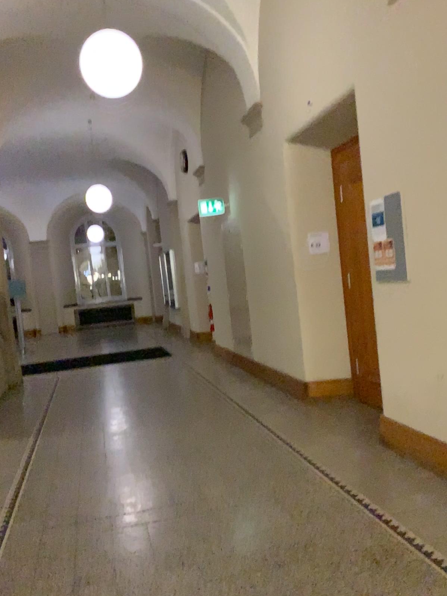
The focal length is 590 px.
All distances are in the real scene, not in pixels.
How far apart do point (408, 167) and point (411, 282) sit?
2.45 feet

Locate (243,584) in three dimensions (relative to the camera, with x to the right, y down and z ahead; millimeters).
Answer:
(90, 1295, 2669)

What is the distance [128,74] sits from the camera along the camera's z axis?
4889mm

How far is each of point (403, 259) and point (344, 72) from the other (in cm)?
149

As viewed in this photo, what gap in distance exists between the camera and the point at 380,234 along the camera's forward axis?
165 inches

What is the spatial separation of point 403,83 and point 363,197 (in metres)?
0.89

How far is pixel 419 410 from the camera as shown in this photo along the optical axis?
4019 mm

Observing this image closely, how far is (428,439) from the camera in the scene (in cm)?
392

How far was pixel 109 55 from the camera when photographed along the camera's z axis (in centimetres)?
476

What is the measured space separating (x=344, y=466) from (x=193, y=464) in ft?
3.61

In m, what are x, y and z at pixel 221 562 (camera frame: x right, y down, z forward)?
(-0.01, 1.30, 2.90)

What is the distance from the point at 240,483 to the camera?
3.91 meters

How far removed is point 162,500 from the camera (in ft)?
12.3

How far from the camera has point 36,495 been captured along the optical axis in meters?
4.02

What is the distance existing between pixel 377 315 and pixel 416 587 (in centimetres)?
229

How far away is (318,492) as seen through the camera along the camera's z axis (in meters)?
3.63

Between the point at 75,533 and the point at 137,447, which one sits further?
the point at 137,447

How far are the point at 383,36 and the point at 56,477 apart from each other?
381 cm

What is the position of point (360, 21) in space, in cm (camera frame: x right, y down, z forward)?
(95, -191, 415)
